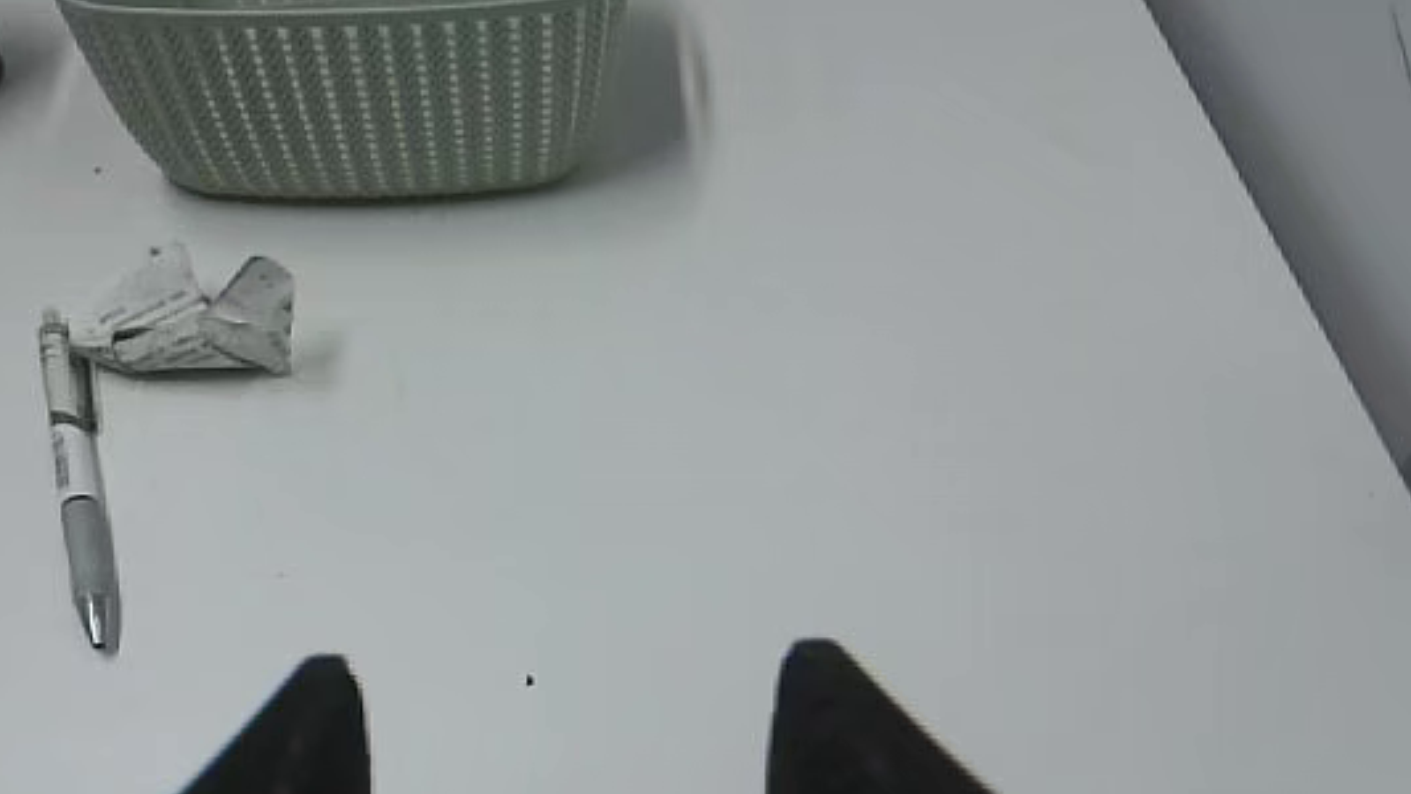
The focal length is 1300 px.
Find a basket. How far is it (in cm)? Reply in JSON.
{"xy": [295, 43], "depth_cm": 43.6}
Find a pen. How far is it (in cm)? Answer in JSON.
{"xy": [70, 403], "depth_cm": 44.0}
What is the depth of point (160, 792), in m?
0.35
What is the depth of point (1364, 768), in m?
0.35
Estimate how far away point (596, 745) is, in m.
0.36
